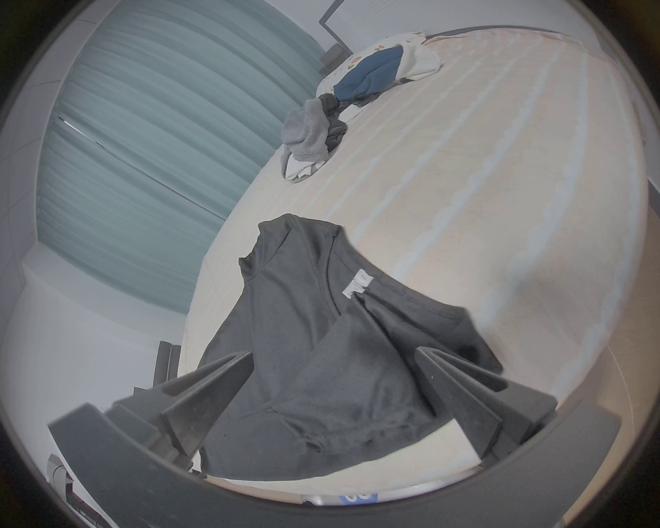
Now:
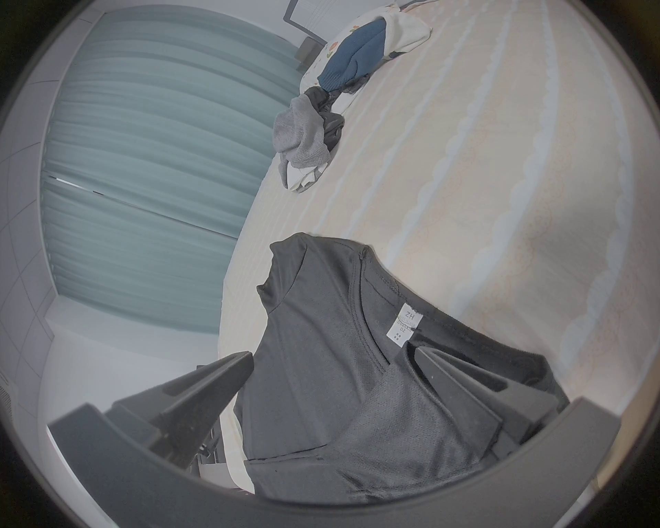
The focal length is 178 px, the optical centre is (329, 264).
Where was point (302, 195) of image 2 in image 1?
[297, 184]
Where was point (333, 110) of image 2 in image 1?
[340, 118]
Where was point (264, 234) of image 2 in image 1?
[255, 214]
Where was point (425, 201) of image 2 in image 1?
[390, 198]
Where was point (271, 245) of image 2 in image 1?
[260, 224]
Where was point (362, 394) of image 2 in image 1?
[315, 343]
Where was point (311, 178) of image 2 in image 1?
[308, 172]
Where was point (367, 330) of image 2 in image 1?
[328, 290]
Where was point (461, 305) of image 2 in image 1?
[403, 270]
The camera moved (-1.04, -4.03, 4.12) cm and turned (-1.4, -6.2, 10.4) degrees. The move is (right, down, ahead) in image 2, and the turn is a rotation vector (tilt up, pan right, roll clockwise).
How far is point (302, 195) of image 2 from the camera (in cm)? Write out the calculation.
Match in image 1: (297, 184)
Lens distortion: small
Without the rotation = (297, 184) rotated by (1.4, 6.2, -10.4) degrees = (302, 186)
Shift in y = 186 − 195 = -9 px, too small to triangulate
Estimated depth ≈ 38.9 cm
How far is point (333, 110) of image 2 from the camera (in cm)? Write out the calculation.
Match in image 1: (340, 118)
Lens distortion: too large to triangulate
Estimated depth ≈ 35.4 cm
